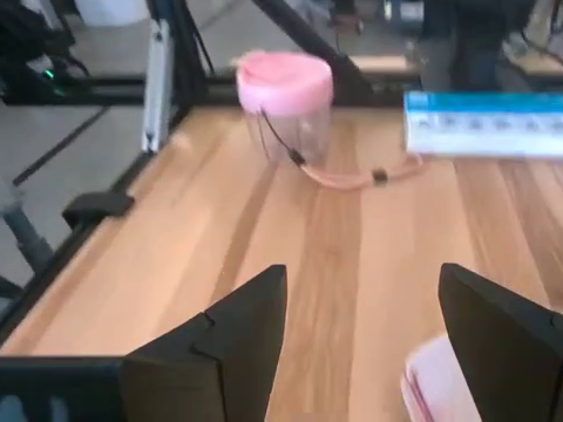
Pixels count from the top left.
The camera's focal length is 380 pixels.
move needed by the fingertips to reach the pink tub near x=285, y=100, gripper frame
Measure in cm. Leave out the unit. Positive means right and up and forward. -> -5.0, +3.0, +26.0
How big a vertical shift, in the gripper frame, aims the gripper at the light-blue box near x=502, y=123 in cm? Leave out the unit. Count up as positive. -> +0.6
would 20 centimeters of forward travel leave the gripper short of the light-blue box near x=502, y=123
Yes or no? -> Yes
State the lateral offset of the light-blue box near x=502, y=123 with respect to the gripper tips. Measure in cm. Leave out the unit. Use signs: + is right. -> +16.1
